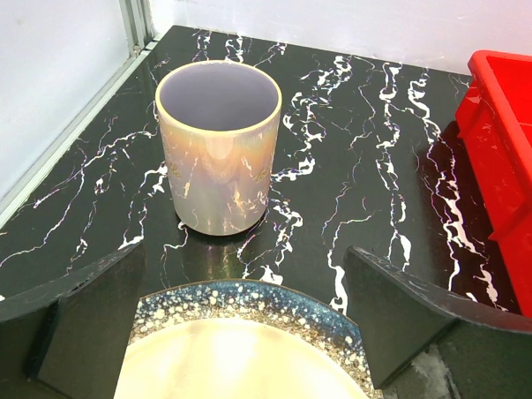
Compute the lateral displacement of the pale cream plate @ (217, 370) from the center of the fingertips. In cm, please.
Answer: 2.0 cm left
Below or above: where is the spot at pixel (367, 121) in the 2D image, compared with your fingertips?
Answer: above
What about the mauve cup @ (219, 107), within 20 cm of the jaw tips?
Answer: yes
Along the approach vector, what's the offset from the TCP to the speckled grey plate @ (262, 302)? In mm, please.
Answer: 29 mm
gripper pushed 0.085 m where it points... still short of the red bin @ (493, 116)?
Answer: yes
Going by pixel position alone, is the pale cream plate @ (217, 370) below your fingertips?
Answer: yes
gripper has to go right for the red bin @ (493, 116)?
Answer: yes
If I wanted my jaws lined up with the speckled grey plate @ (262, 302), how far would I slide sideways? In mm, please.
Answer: 10 mm right
